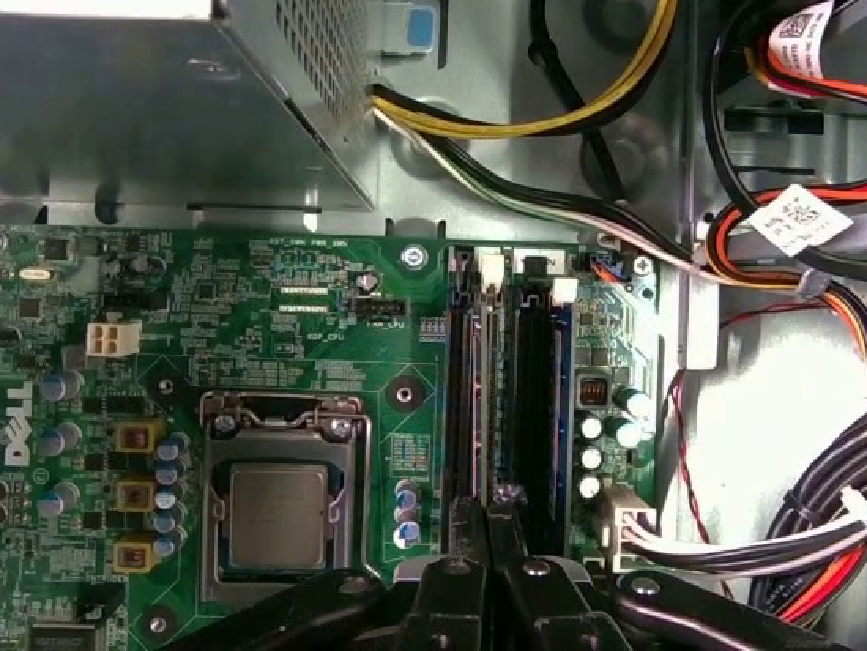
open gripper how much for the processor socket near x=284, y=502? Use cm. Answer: Close to 3.1 cm.
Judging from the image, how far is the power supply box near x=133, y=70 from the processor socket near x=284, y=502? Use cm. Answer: Roughly 15.2 cm.
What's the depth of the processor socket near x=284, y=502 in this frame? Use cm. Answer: 19.1 cm, roughly.
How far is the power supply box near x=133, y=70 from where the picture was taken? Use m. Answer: It's roughly 0.071 m from the lens.
